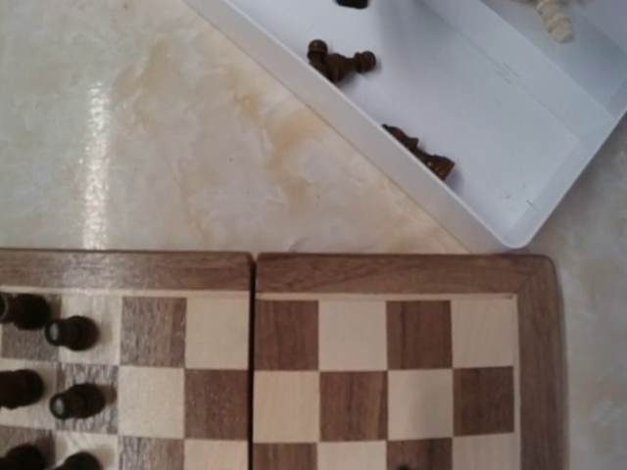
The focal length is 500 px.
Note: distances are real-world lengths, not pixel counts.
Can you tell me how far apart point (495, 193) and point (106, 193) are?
0.674ft

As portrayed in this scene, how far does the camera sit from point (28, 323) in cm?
20.3

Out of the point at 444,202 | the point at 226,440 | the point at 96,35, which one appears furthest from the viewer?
the point at 96,35

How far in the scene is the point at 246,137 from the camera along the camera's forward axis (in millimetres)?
261

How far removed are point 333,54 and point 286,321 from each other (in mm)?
143

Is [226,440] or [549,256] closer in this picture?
[226,440]

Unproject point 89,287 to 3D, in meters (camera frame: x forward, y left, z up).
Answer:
(0.215, 0.099, -0.024)

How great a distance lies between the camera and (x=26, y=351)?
0.208m

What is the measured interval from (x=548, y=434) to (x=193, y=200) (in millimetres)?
207

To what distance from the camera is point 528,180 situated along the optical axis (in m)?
0.259

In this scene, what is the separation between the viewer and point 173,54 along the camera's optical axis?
0.887 feet

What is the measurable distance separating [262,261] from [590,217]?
0.607 feet

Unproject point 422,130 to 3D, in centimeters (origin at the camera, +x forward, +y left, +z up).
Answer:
(26.2, -6.1, 5.6)

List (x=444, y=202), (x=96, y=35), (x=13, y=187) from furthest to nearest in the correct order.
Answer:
1. (x=96, y=35)
2. (x=13, y=187)
3. (x=444, y=202)

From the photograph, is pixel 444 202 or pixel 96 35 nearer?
pixel 444 202

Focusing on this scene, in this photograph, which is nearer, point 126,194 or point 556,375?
point 556,375

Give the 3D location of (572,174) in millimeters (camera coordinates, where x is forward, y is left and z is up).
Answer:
(228, -130, 30)

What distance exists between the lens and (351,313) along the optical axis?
21.8 cm

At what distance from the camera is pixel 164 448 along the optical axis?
20.1 cm

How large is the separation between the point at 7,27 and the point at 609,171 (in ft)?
1.239

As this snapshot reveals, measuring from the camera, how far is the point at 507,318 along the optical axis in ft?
0.723

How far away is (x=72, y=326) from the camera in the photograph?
0.194 metres

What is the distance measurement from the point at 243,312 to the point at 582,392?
0.596 ft
